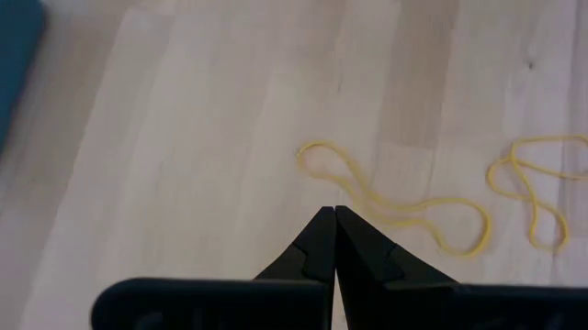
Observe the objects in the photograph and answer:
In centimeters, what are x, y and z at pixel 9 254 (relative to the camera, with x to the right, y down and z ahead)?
(-22.7, 6.8, 23.3)

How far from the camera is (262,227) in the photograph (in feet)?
0.752

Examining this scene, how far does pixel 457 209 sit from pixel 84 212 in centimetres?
29.4

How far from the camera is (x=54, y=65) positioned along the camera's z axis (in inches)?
10.17

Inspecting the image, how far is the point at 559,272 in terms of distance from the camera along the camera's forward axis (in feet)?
0.709

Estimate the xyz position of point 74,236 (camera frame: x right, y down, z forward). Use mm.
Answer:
(-176, 54, 234)

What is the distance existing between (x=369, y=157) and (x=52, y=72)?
282mm

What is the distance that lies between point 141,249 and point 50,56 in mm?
191

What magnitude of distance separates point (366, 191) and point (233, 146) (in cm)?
11.1

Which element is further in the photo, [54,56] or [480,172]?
[54,56]

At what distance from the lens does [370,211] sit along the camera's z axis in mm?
228

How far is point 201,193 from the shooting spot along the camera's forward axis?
9.26 inches

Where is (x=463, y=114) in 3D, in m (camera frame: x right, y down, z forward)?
(0.134, -0.044, 0.237)

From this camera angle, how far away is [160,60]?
0.255 m

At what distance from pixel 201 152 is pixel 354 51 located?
0.152 m

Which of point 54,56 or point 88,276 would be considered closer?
point 88,276

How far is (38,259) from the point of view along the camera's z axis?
0.232 meters

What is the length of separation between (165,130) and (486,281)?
0.275m

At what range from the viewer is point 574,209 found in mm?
223

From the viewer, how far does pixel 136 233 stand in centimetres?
23.2
